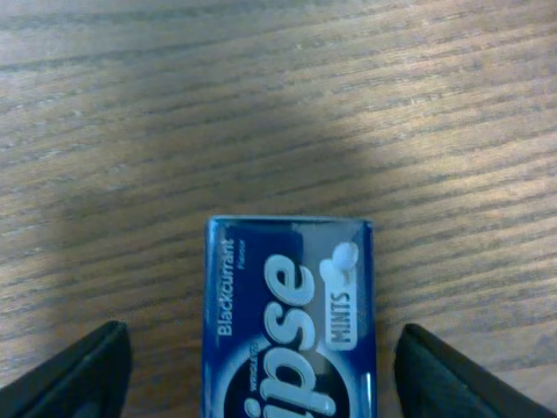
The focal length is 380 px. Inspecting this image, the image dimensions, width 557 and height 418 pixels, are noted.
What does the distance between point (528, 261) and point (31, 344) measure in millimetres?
142

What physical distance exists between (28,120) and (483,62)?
141 mm

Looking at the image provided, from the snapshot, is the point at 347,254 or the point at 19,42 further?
the point at 19,42

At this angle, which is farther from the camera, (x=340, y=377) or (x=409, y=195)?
(x=409, y=195)

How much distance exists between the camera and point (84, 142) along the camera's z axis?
0.11m

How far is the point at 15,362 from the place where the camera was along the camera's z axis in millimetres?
96

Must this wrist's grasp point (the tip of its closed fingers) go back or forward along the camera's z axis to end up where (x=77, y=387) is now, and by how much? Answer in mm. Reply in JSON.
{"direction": "back", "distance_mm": 26}

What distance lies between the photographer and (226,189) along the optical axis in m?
0.11

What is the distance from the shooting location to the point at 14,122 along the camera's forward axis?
4.17 inches

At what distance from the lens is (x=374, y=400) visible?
82mm

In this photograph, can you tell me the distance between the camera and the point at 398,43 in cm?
12.1

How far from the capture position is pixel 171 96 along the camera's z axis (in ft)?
0.37

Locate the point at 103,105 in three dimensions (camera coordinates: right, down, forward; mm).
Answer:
(-52, -31, 109)

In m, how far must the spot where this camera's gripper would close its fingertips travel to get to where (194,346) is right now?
0.02

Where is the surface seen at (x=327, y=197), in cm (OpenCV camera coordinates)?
(1.4, -0.3, 11.1)

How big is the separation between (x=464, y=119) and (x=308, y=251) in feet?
0.24

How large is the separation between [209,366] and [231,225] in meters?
0.03

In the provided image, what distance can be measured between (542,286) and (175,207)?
4.28 inches

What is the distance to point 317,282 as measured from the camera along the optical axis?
8.3cm

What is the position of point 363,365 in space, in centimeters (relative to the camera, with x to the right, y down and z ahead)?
(1.8, 3.4, 8.2)

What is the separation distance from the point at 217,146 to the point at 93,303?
2.19 inches

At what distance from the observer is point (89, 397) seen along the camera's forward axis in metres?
0.07

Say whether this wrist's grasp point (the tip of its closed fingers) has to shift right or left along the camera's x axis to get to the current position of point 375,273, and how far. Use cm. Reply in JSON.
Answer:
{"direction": "right", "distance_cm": 3.3}

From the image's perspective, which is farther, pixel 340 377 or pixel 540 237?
pixel 540 237

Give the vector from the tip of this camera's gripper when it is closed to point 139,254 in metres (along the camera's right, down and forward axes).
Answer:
(-0.033, -0.021, 0.008)
